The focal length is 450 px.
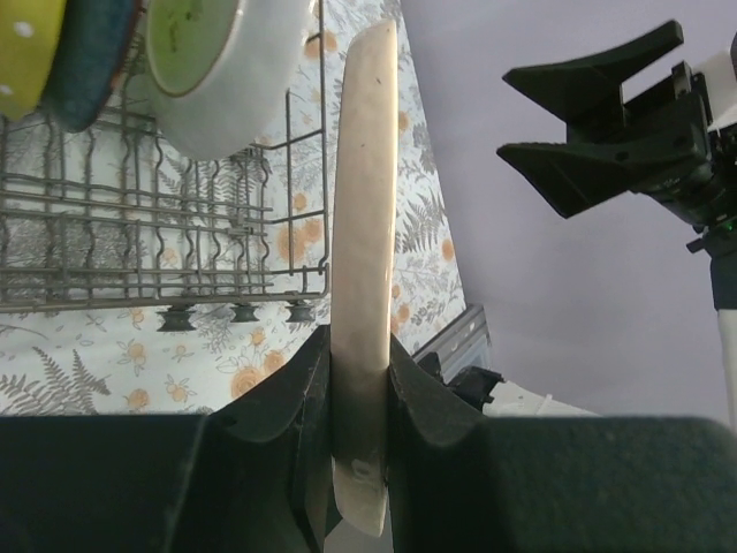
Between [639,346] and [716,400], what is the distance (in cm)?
12.7

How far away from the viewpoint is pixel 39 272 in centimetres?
34.7

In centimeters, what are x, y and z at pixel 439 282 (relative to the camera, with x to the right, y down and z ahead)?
(14.0, 0.4, 79.5)

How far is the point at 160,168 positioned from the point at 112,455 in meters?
0.445

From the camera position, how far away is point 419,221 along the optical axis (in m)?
0.757

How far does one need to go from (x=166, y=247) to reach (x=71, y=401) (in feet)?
0.502

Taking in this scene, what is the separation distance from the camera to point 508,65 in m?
0.709

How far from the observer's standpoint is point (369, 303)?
11.1cm

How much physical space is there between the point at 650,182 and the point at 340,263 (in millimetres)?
287

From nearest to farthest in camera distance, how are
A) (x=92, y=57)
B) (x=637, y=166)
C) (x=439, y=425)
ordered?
(x=439, y=425)
(x=92, y=57)
(x=637, y=166)

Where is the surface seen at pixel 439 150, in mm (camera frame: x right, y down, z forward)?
(145, -237, 822)

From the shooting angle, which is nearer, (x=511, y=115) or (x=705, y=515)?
(x=705, y=515)

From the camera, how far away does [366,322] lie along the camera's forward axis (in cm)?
11.2

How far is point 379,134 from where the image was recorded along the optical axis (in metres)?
0.113

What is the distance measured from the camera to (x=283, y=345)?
1.740ft

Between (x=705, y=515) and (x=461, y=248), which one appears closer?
(x=705, y=515)

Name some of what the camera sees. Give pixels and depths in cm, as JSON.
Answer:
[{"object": "plate", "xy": [364, 196], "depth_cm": 11.1}]

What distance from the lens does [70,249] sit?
366 millimetres
